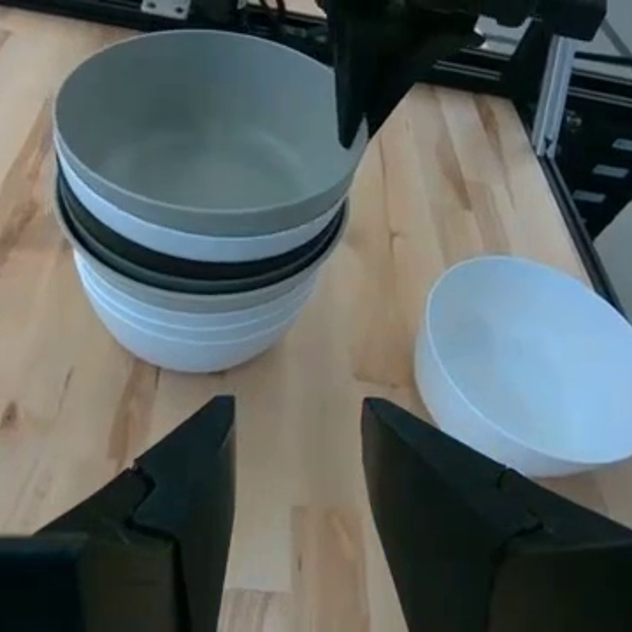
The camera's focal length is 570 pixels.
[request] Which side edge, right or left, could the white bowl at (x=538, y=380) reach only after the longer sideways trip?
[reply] Left
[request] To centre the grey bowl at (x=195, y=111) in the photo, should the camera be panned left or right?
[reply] Left
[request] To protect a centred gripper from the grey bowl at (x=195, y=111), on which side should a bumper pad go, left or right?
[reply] Left
